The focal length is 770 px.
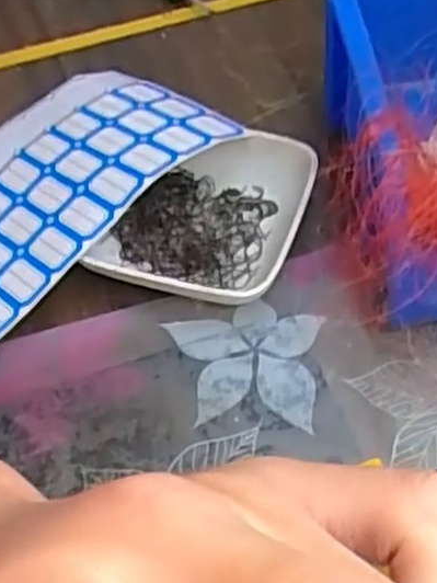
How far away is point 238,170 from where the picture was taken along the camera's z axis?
1.296 ft

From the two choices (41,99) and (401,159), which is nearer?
(401,159)

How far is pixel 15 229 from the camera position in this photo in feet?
1.232

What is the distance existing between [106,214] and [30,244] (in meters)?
0.038

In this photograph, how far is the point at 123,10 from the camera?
50.7 centimetres

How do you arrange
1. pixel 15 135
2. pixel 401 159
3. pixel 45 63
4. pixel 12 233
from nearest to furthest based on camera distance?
pixel 401 159
pixel 12 233
pixel 15 135
pixel 45 63

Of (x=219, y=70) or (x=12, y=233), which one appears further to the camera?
(x=219, y=70)

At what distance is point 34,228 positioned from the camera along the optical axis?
0.370 meters

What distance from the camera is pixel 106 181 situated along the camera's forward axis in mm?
368

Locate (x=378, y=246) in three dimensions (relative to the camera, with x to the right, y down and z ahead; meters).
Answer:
(0.059, -0.016, 0.287)

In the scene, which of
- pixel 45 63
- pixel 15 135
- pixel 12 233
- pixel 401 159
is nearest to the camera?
pixel 401 159

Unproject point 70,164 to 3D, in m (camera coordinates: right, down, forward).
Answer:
(-0.068, -0.057, 0.388)

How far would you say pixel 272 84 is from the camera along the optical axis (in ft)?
1.455

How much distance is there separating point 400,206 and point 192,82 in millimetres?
198

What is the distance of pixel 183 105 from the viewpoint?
1.333ft

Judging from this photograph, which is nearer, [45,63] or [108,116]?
[108,116]

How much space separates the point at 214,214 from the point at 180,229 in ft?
0.063

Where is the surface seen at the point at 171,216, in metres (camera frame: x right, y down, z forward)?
(-0.021, -0.034, 0.388)

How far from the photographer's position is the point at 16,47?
0.492 metres

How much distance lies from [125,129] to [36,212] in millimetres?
60

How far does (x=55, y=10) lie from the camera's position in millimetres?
512

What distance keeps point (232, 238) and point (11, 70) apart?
18.0 centimetres

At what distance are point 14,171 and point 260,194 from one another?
0.390 feet
